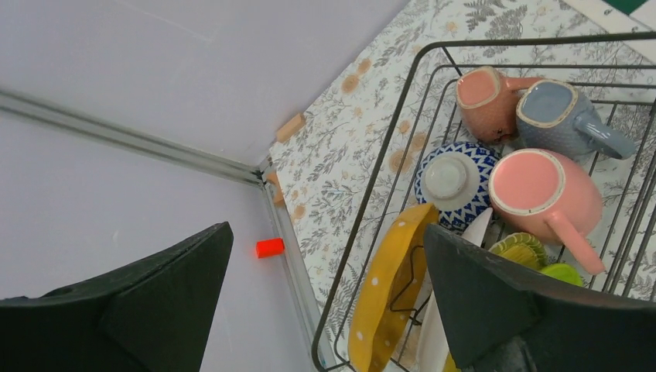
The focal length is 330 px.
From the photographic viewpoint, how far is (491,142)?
39.1cm

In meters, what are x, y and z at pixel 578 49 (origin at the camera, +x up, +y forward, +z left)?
(0.163, 0.382, -0.289)

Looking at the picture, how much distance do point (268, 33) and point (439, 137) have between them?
0.319m

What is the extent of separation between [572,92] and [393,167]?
0.871 ft

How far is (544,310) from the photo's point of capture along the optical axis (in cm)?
6.5

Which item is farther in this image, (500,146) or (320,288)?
(320,288)

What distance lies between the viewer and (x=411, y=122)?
511mm

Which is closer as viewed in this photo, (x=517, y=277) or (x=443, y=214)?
(x=517, y=277)

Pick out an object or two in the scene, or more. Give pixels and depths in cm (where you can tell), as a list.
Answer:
- large pink mug (541, 190): 26.3 cm
- upturned blue patterned bowl (453, 180): 36.6 cm
- yellow-orange plate (391, 287): 26.5 cm
- grey mug (557, 117): 28.2 cm
- smaller pink mug (486, 98): 32.7 cm
- white plate (473, 231)

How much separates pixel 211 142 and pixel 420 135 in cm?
41.8

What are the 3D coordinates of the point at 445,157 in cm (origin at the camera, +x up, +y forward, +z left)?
(3.6, 37.6, -13.2)

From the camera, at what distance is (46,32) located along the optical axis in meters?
0.432

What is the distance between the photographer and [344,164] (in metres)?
0.585

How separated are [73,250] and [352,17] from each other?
1.788 ft

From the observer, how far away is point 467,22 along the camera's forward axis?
48.5 centimetres

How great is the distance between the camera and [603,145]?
0.289 meters

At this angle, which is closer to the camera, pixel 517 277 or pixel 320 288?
pixel 517 277

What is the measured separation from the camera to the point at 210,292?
12.5 centimetres
